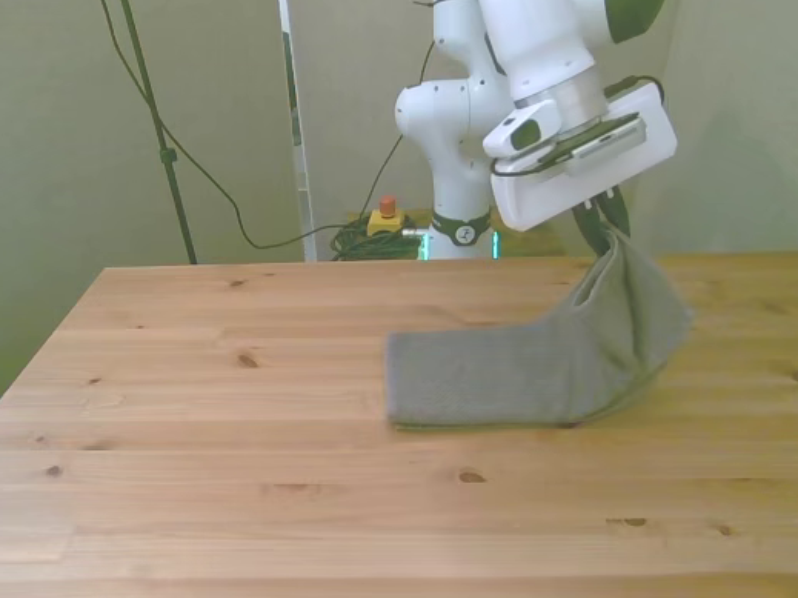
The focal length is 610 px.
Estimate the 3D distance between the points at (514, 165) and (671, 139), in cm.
17.6
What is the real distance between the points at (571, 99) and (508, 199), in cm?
11.2
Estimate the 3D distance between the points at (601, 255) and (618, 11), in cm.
25.3
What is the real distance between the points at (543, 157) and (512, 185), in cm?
4.1
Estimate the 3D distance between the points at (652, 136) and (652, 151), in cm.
1.6
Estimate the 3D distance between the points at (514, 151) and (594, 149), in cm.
9.5
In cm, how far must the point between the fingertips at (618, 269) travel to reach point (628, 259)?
1.8
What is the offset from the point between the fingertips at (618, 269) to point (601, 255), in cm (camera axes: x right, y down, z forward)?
-2.2, -1.5, -0.7
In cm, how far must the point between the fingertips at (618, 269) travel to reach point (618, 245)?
3.4
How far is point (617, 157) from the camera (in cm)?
63.9
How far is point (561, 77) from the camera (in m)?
0.58
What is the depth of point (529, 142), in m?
0.61
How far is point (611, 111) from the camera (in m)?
0.63
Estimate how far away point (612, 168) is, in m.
0.64
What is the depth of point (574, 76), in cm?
58.4
